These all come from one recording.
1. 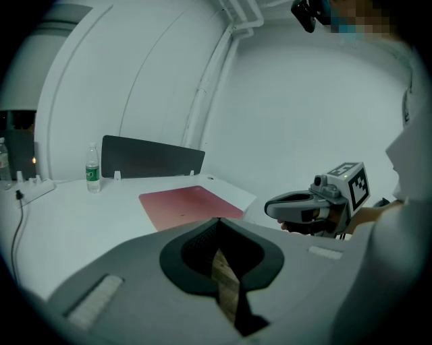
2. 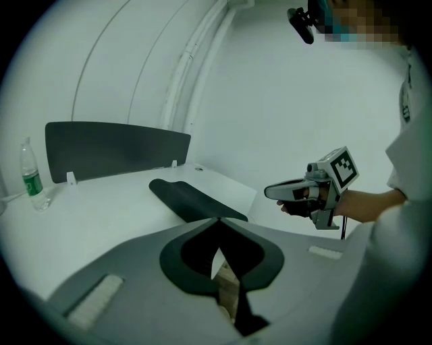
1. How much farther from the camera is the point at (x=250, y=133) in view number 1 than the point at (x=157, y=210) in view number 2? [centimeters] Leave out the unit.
60.7
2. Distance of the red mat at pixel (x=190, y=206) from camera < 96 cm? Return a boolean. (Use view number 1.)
true
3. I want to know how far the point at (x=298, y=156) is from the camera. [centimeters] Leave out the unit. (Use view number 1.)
70.8
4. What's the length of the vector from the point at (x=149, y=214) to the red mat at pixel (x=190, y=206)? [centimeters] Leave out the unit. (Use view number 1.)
20.4
